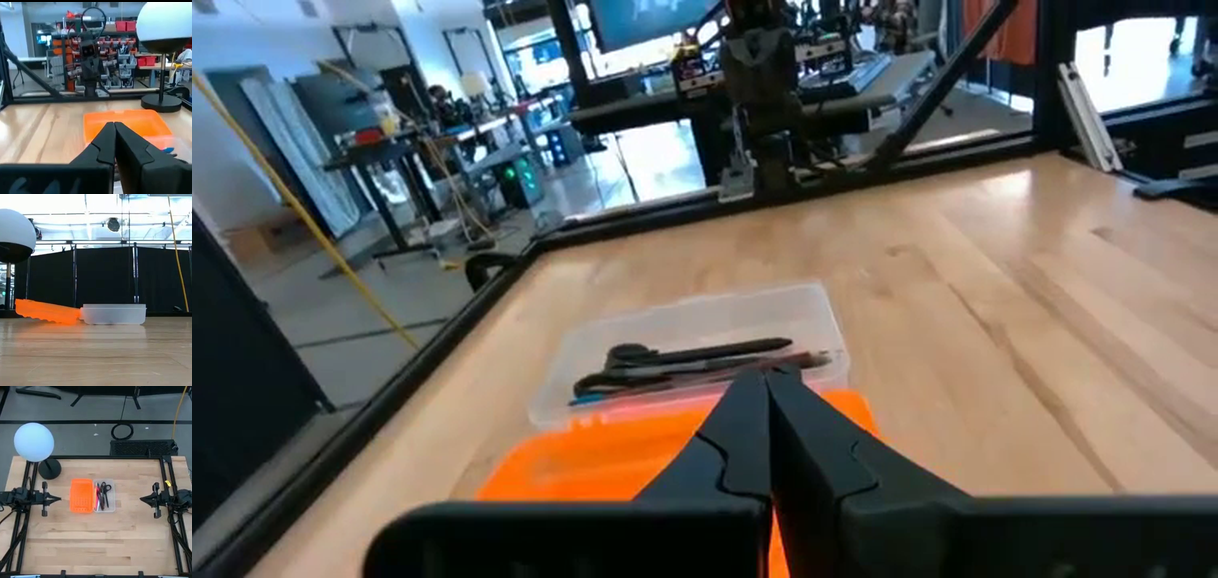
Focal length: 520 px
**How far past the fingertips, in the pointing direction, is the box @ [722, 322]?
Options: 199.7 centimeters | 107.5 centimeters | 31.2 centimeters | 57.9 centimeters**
31.2 centimeters

